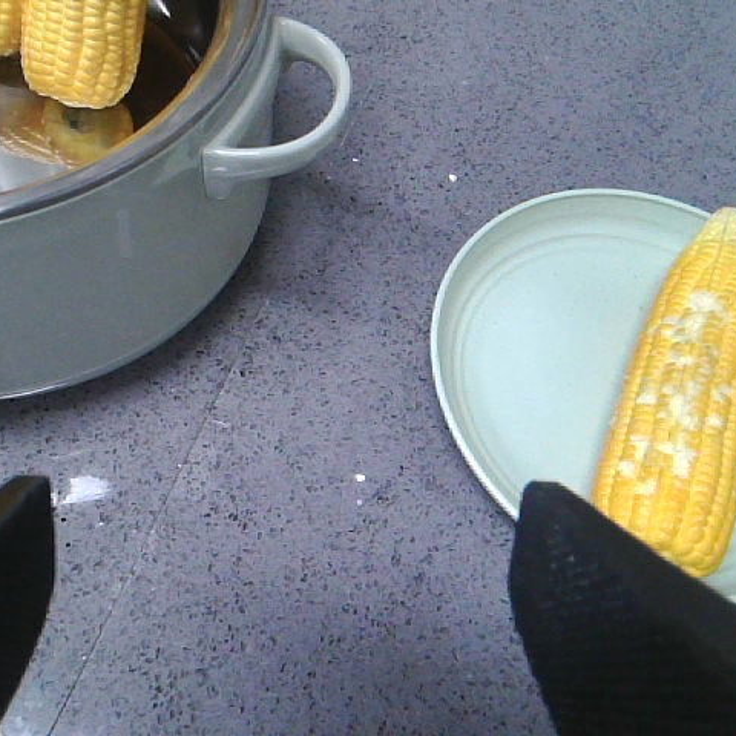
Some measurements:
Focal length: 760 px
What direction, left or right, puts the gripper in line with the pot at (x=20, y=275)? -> left
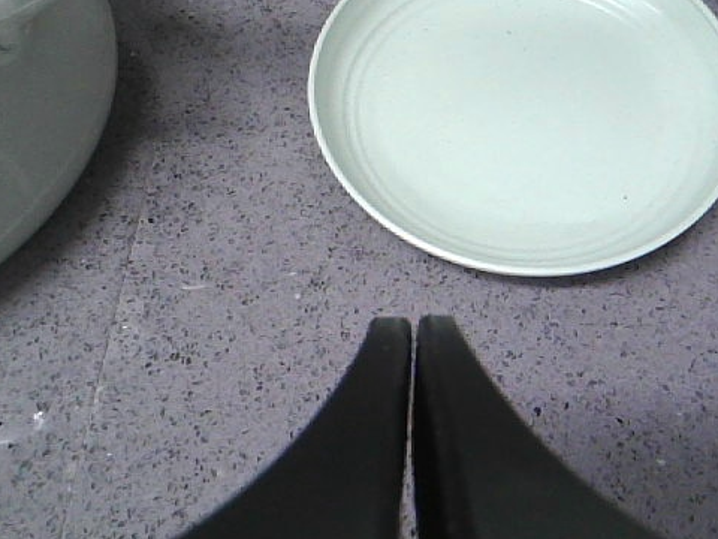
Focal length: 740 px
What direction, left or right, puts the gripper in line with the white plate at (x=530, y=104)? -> right
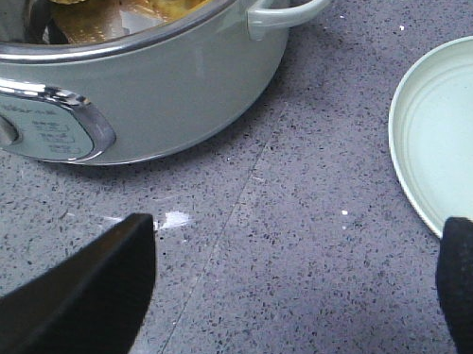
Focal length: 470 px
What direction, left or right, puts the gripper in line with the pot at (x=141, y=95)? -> left
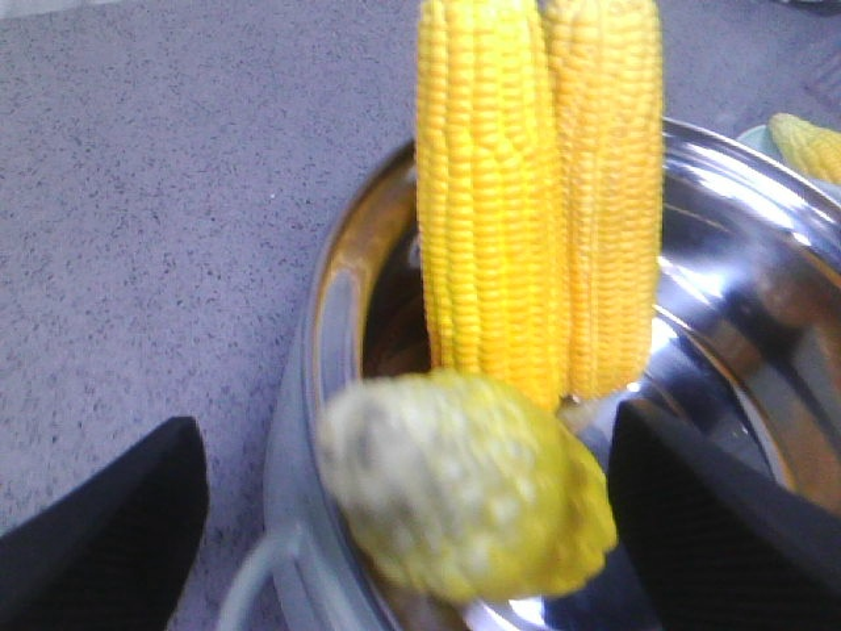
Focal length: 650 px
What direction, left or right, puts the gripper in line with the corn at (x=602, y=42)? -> right
